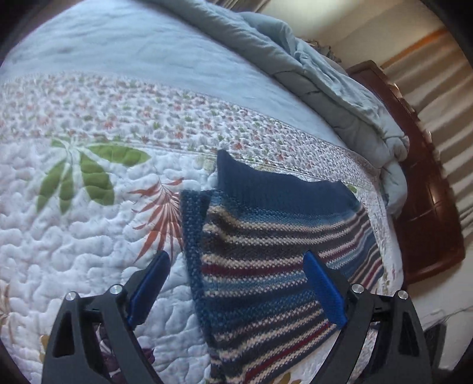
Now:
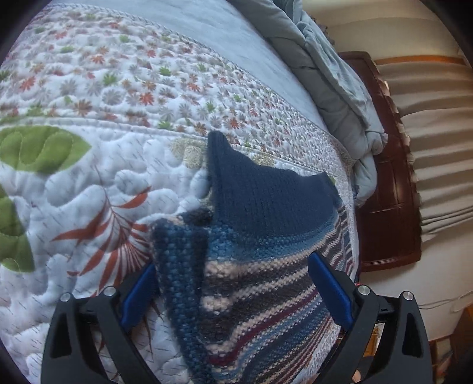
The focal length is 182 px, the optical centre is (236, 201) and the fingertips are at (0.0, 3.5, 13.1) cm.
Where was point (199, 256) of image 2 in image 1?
[205, 207]
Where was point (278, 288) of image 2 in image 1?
[269, 245]
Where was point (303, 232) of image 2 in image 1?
[295, 212]
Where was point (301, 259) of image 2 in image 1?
[292, 230]
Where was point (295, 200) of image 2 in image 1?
[290, 193]
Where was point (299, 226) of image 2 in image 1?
[291, 207]
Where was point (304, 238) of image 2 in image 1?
[297, 216]
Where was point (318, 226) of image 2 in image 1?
[319, 214]
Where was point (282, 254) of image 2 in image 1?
[270, 220]
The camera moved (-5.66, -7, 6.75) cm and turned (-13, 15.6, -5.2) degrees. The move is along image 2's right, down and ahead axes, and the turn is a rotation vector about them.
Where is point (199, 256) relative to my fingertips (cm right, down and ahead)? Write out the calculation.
In image 1: (205, 207)
Lens distortion: small
Without the rotation = (205, 207) rotated by (13, -15.6, 5.2) degrees = (150, 158)
Parallax in y = 158 - 256 = -98 px
Pixels from centre = 158 - 201 = -43 px
Depth = (focal length × move down - pixels from centre × move ahead) / parallax = (182 × (-7) - (-43) × 6.75) / (-98) = (-1274 - (-290.25)) / (-98) = -983.75 / (-98) = 10.0 cm
Right of the camera ≈ -2.1 cm
Down from the camera ≈ 3.2 cm
From the fingertips = (right, down, depth) - fingertips = (-2.1, 3.2, 10.0) - (0.0, 3.5, 13.1) = (-2.1, -0.3, -3.1) cm
Between the fingers? maybe
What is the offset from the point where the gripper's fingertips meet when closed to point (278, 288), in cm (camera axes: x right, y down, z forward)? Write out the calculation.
In image 1: (269, 245)
Lens distortion: too large to triangulate
Depth by eye ≈ 13.8 cm
Right of the camera ≈ 3.6 cm
Down from the camera ≈ 7.4 cm
From the fingertips = (right, down, depth) - fingertips = (3.6, 7.4, 13.8) - (0.0, 3.5, 13.1) = (3.6, 3.9, 0.7) cm
Between the fingers? no
